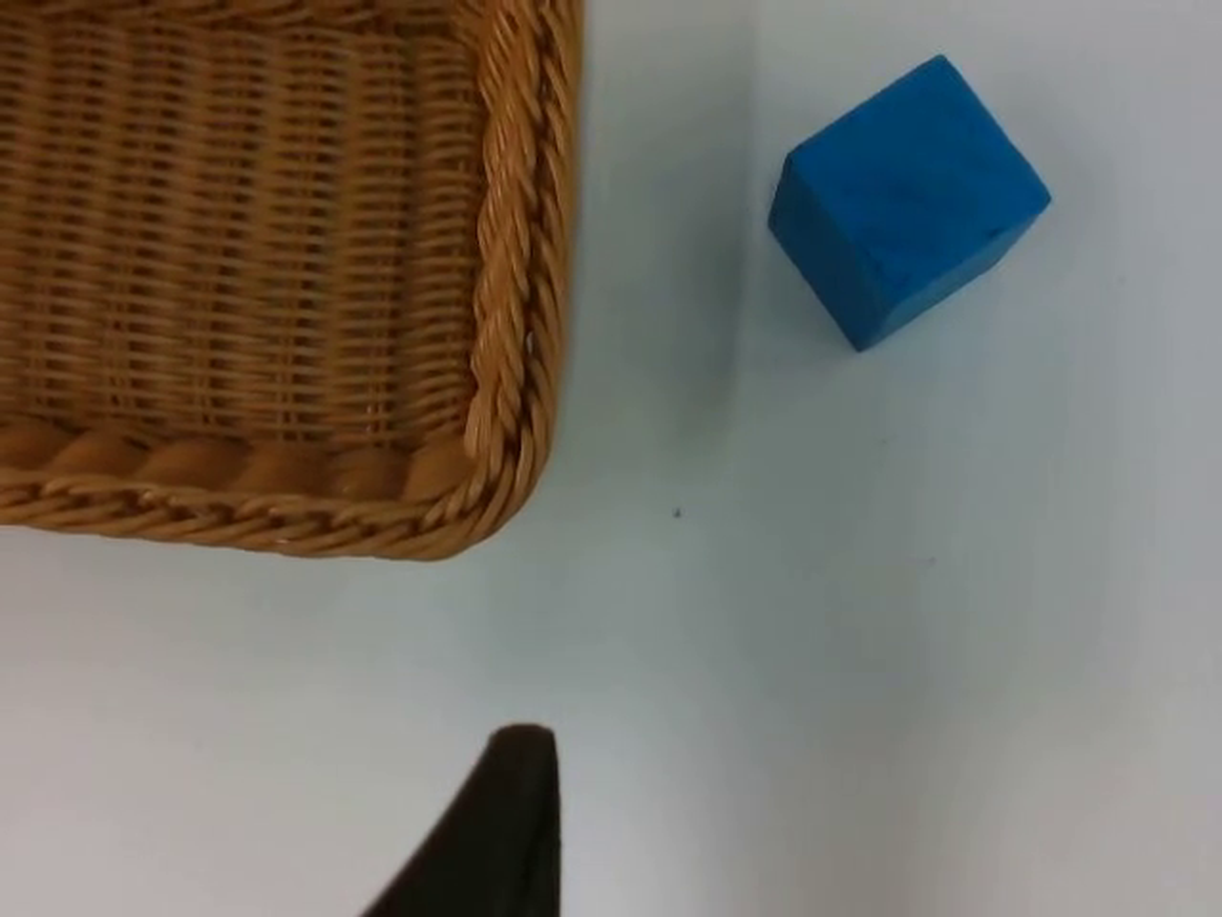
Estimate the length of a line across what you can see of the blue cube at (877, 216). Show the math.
Actual size ≈ 6.7 cm
Endpoints: (798, 270), (1003, 133)
Apparent size = sqrt((1003 - 798)^2 + (270 - 133)^2) = 247 px
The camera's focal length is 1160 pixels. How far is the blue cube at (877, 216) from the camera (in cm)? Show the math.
Depth = focal length * actual size / apparent size = 1160 * 6.7 / 247 = 31.5 cm
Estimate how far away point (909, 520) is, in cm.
34.0
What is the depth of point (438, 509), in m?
0.283
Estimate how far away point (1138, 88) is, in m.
0.356
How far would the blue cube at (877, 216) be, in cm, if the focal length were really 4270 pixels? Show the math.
Depth = focal length * actual size / apparent size = 4270 * 6.7 / 247 = 115.8 cm
